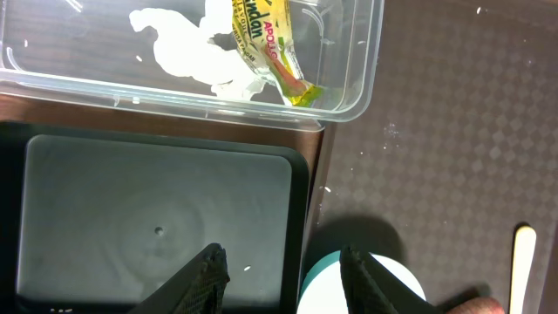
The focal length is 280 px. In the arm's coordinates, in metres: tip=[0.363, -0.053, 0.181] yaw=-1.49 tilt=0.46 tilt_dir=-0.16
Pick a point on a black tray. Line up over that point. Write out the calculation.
Black tray: pixel (16, 132)
Where the gripper would land: (257, 189)
Error right in the picture ≈ -0.205 m
Error up in the picture ≈ 0.052 m
Picture right, in the arm's axes = (cos(yaw), sin(yaw)) = (cos(-1.49), sin(-1.49)) = (0.081, -0.997)
Picture up, in the arm's axes = (-sin(yaw), cos(yaw)) = (0.997, 0.081)
Move = error right · picture right + error up · picture up = -0.205 · (0.081, -0.997) + 0.052 · (0.997, 0.081) = (0.035, 0.209) m
New position = tip + move = (0.363, -0.053) + (0.035, 0.209) = (0.398, 0.156) m
Distance to move = √(0.035² + 0.209²) = 0.212 m
Lined up before moving (within 0.02 m)? 0.212 ≥ 0.02, so no
